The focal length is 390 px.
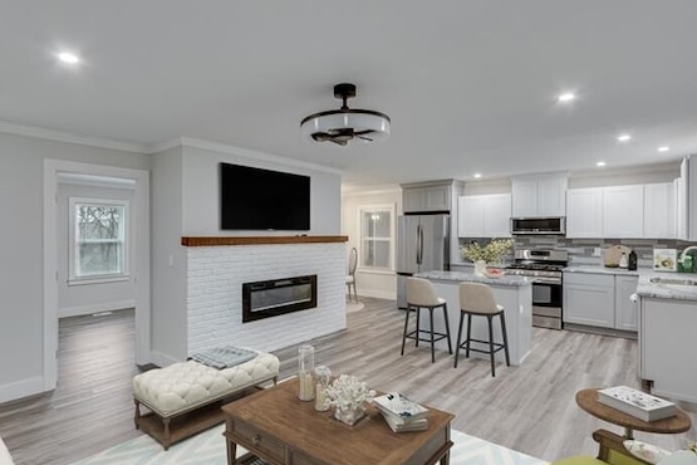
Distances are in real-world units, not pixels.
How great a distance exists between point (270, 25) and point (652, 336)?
4097mm

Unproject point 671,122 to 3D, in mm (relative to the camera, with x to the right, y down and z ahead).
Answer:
(2791, -952, 3499)

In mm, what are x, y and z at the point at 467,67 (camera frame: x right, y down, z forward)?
(692, -963, 2298)

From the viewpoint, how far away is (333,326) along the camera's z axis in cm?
564

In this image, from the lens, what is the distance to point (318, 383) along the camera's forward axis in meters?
2.25

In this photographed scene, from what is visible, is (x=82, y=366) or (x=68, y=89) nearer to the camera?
(x=68, y=89)

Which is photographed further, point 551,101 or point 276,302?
point 276,302

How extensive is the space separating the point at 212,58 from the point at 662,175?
6353 millimetres

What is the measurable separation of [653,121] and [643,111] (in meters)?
0.41

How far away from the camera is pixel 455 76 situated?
2423 millimetres

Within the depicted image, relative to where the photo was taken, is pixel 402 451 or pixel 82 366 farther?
pixel 82 366

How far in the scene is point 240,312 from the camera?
14.4 ft

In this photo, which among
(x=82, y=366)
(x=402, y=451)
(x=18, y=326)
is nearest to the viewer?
(x=402, y=451)

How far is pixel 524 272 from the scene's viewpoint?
6249mm

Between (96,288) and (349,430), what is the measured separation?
6.54 m

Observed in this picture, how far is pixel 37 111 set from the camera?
297cm

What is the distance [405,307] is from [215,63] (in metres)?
5.84

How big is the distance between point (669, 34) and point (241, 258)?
12.9 feet

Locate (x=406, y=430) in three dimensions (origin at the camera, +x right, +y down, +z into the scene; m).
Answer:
(0.29, 1.01, 1.99)

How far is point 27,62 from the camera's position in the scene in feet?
6.88

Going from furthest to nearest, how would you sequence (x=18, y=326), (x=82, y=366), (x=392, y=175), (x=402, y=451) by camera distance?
(x=392, y=175) > (x=82, y=366) > (x=18, y=326) > (x=402, y=451)

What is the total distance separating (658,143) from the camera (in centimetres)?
432

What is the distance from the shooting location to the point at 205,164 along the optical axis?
408 centimetres
